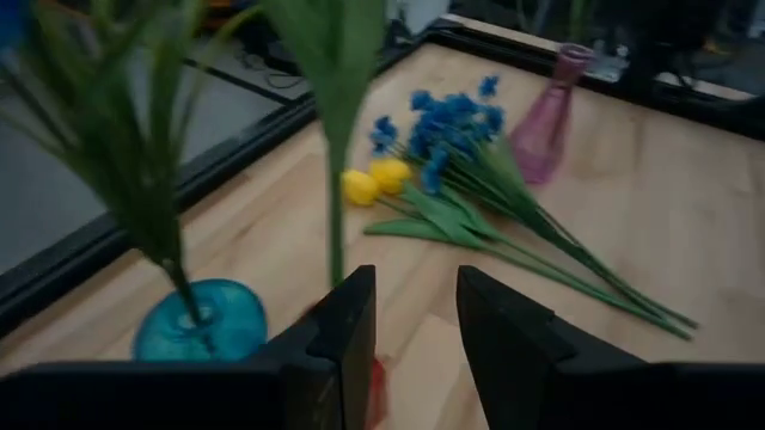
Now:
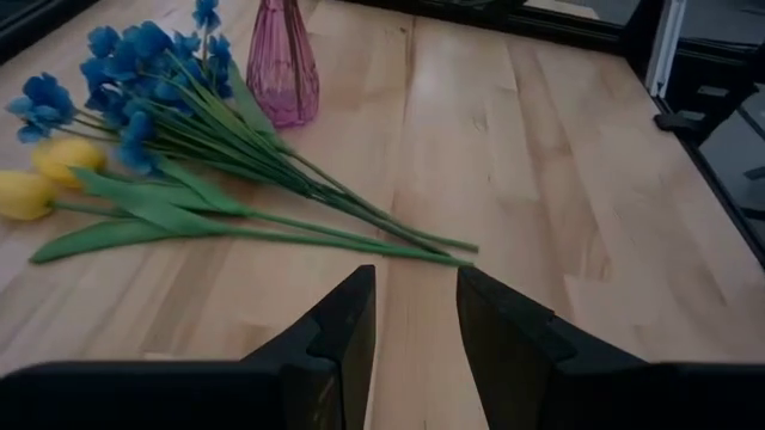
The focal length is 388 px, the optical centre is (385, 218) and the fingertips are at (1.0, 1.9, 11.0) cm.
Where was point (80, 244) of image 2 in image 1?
[390, 229]
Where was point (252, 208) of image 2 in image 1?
[504, 237]
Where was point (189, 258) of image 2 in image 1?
[456, 259]
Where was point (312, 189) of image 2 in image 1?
[554, 236]
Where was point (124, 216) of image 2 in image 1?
[420, 219]
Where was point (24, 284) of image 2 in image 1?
[358, 245]
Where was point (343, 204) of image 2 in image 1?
[577, 254]
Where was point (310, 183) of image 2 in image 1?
[552, 230]
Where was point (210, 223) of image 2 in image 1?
[476, 240]
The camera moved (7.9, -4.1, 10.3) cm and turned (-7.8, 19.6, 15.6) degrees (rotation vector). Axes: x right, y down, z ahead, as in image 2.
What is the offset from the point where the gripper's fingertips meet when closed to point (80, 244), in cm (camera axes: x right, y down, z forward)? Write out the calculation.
Same point in image 1: (390, 229)
Lens distortion: small
Corrected for the turn = (390, 229) rotated by (7.8, -19.6, -15.6) degrees = (249, 192)
Parallax in x = 249 - 80 = 169 px
Pixels from centre = 249 - 385 = -136 px
Depth = (focal length * move right - pixels from centre * move ahead) / parallax = (388 * 7.9 - (-136) * 10.3) / 169 = (3065.2 - (-1400.8)) / 169 = 4466 / 169 = 26.4 cm
Right of the camera: about -21.0 cm
Down from the camera: about 1.8 cm
From the fingertips = (right, down, depth) - fingertips = (-21.0, 1.8, 26.4) - (1.0, 1.9, 11.0) = (-22.0, -0.1, 15.4) cm
Between the fingers? no
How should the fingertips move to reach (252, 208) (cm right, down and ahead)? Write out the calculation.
Same point in image 1: (504, 237)
Lens distortion: small
Corrected for the turn = (504, 237) rotated by (7.8, -19.6, -15.6) degrees = (363, 171)
Parallax in x = 363 - 252 = 111 px
Pixels from centre = 363 - 385 = -22 px
Depth = (focal length * move right - pixels from centre * move ahead) / parallax = (388 * 7.9 - (-22) * 10.3) / 111 = (3065.2 - (-226.6)) / 111 = 3291.8 / 111 = 29.7 cm
Right of the camera = (x - centre x) * depth / focal length = (252 - 385) * 29.7 / 388 = -10.2 cm
Down from the camera = (y - centre y) * depth / focal length = (208 - 218) * 29.7 / 388 = -0.8 cm
From the fingertips = (right, down, depth) - fingertips = (-10.2, -0.8, 29.7) - (1.0, 1.9, 11.0) = (-11.2, -2.7, 18.7) cm
Between the fingers? no
